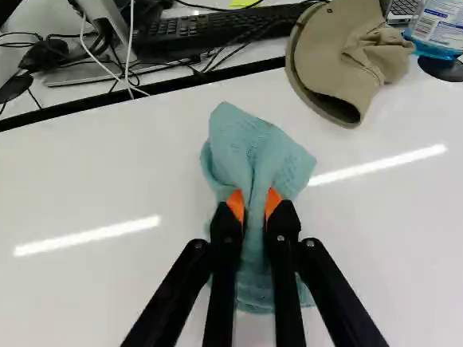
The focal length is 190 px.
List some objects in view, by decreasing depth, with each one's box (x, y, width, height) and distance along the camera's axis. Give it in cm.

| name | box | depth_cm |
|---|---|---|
| black computer mouse | [18, 39, 51, 33] | 37.6 |
| black keyboard | [134, 2, 178, 56] | 36.1 |

